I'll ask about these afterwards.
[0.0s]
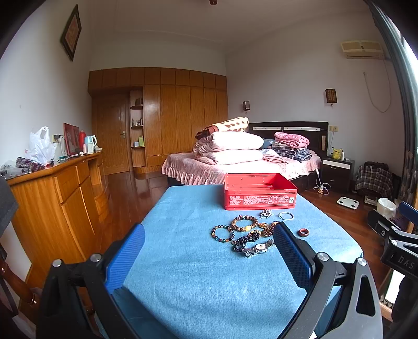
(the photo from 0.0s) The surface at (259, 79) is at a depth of 3.0 m.
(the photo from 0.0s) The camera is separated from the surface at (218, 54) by 3.6 m.
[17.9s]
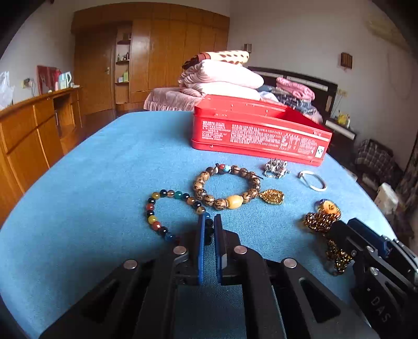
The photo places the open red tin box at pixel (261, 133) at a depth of 0.2 m.
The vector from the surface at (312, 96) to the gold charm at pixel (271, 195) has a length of 1.9 m.
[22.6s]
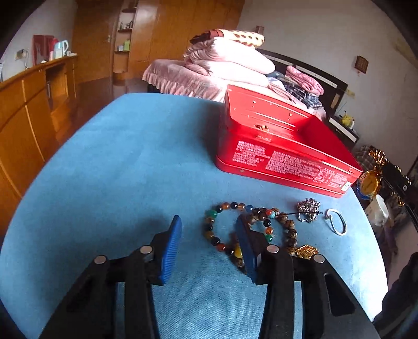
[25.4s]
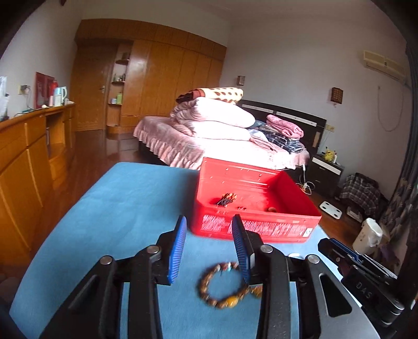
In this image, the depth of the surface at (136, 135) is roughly 2.2 m.
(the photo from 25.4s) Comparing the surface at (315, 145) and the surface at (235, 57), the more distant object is the surface at (235, 57).
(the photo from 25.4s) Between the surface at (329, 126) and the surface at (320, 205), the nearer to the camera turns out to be the surface at (320, 205).
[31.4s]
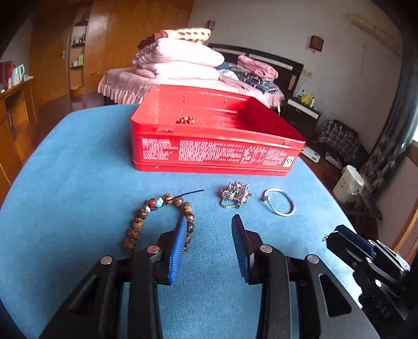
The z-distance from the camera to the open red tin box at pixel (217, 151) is 0.2 m.
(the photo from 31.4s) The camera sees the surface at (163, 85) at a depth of 0.3 m.
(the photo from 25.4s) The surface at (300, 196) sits 0.3 m from the camera.
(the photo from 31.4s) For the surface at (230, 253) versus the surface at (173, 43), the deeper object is the surface at (173, 43).
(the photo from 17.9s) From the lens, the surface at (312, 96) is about 1.4 m away.
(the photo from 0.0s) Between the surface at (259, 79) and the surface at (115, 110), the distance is 3.6 m.
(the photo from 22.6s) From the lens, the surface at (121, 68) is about 2.3 m away.
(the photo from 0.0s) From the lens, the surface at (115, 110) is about 3.2 m away.
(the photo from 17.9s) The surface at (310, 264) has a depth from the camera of 0.1 m.
